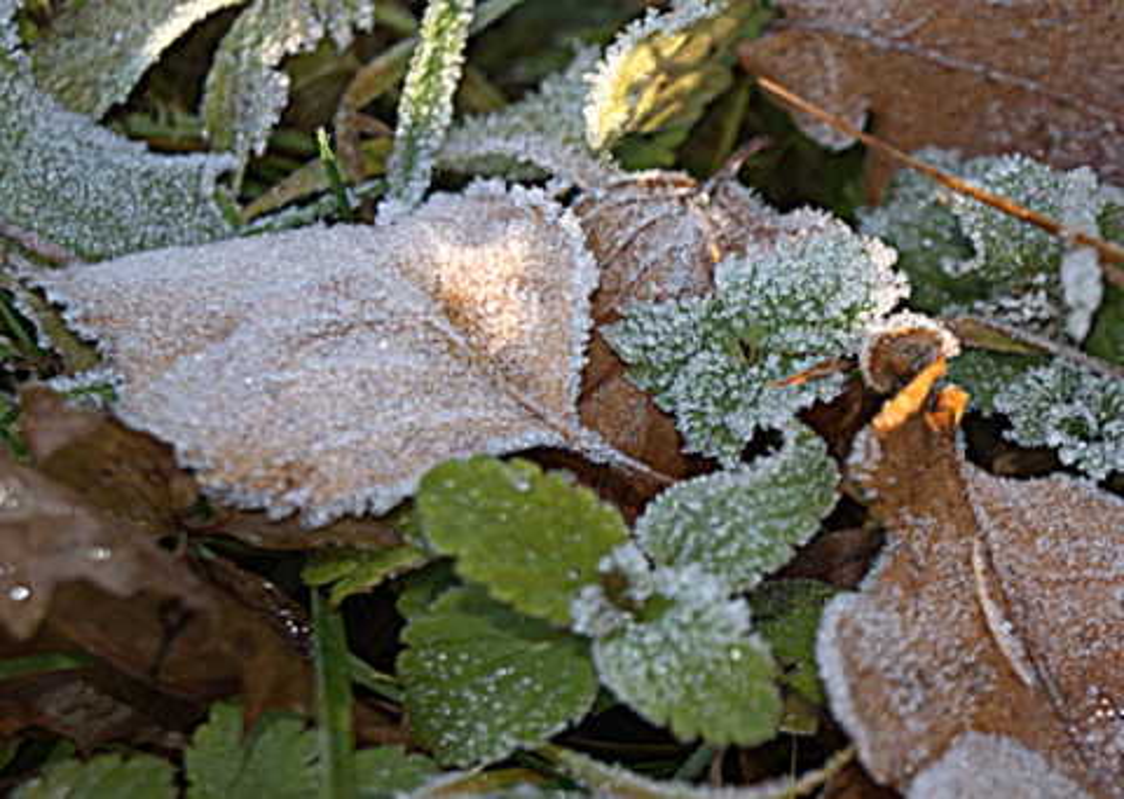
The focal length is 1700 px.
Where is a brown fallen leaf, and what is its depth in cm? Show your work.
Location: (659, 270)
Opposite edges: (610, 441), (694, 181)
Apparent span = √((694 − 610)² + (441 − 181)²) = 273 px
Actual span ≈ 2.8 cm
Depth = focal length × actual span ÷ apparent span = 1700 × 2.8 ÷ 273 = 17.4 cm
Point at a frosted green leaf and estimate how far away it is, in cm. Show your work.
Location: (757, 336)
Opposite edges: (654, 397), (893, 256)
Apparent span = √((893 − 654)² + (397 − 256)²) = 277 px
Actual span ≈ 2.6 cm
Depth = focal length × actual span ÷ apparent span = 1700 × 2.6 ÷ 277 = 16.0 cm
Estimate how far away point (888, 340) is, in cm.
15.5
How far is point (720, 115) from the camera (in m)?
0.208
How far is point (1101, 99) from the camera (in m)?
0.190
